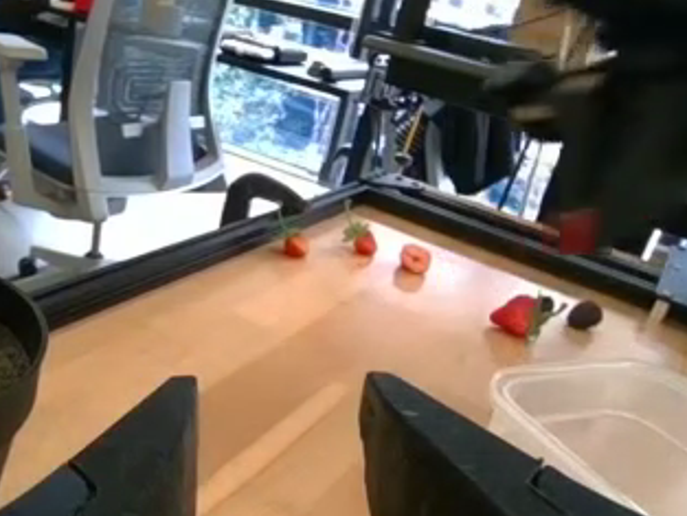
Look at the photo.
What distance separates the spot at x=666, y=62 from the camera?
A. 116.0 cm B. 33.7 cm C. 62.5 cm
B
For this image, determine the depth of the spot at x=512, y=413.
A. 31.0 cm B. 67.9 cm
A
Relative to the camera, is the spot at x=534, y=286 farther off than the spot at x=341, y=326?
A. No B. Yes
B
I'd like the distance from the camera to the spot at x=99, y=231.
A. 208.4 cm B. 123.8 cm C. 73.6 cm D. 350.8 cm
A
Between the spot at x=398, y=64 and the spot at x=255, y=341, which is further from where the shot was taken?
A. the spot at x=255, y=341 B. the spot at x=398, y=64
B
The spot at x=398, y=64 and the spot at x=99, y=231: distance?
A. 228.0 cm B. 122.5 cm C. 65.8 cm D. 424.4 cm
B
